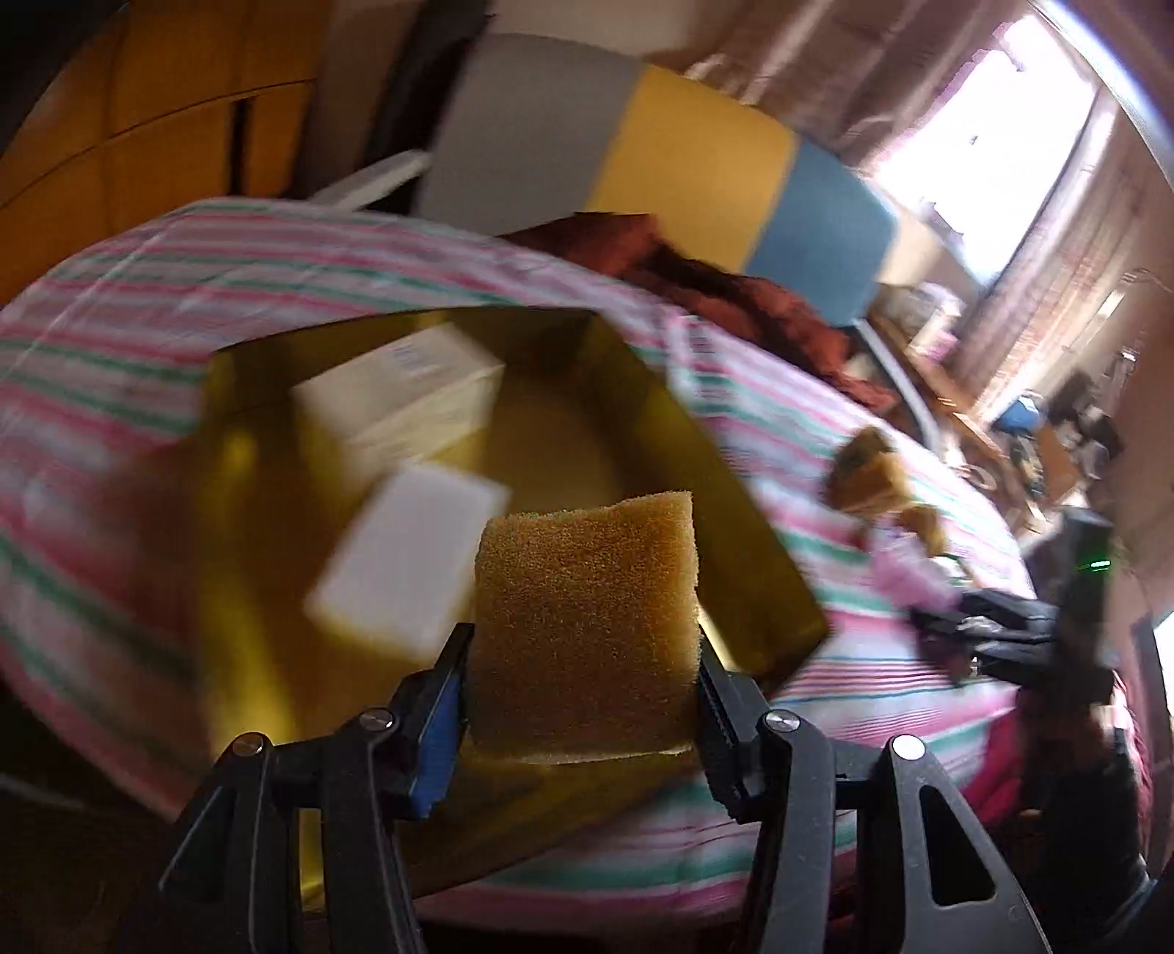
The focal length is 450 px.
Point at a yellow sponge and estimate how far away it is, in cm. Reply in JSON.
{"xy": [585, 643], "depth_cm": 10.1}
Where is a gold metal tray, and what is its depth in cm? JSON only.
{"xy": [585, 428], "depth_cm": 31.0}
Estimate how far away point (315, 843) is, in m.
0.12
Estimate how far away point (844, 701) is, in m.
0.24
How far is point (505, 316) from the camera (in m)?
0.28
